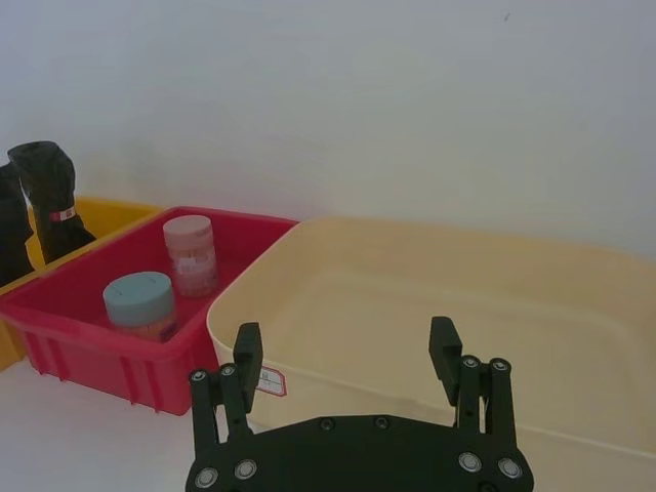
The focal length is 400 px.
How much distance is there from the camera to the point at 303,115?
43.3 cm

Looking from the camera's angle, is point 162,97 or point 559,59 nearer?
point 559,59

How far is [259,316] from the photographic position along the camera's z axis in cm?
36.6

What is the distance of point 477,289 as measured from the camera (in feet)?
1.439

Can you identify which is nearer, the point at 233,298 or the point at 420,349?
the point at 233,298

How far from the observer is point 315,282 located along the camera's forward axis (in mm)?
465

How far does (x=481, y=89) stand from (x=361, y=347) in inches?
10.35

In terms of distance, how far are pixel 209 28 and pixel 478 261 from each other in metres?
0.378

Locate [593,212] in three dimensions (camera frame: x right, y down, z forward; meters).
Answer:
(0.253, -0.032, 0.382)

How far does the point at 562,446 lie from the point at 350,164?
32.7 centimetres

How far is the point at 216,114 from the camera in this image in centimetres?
46.2

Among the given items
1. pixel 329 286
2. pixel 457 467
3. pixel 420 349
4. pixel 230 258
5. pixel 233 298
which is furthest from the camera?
pixel 230 258

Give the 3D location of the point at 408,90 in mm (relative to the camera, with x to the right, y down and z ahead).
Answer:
(76, -150, 388)

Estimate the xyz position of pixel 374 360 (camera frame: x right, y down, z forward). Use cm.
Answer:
(4.1, 10.4, 36.5)

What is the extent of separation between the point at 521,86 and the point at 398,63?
0.113m

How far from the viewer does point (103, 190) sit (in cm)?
55.1

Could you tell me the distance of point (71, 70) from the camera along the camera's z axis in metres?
0.483

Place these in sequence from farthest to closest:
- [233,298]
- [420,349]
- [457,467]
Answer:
[420,349]
[233,298]
[457,467]

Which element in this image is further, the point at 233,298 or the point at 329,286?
the point at 329,286

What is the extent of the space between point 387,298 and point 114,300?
27.1cm

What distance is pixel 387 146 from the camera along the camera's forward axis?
1.379ft

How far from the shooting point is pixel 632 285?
1.271 feet

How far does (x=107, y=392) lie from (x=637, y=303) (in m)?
0.489
